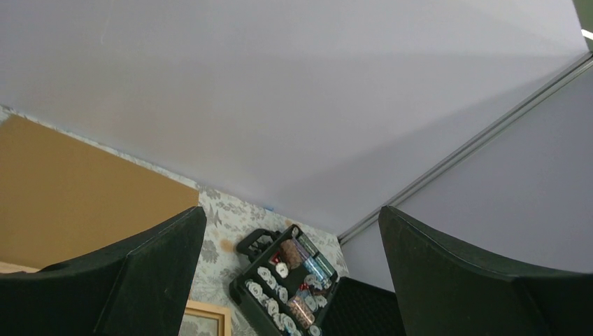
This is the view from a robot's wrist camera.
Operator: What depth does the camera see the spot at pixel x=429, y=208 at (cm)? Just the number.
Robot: 100
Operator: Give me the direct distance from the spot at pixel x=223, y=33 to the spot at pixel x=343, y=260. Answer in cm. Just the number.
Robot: 84
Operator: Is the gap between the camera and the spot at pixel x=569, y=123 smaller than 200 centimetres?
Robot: Yep
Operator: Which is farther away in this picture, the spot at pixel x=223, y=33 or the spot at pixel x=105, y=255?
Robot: spot at pixel x=223, y=33
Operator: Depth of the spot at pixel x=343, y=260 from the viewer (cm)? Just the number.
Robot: 109
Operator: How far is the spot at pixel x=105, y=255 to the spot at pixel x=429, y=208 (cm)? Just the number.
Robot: 105
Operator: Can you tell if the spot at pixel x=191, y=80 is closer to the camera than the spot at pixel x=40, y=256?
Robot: Nope
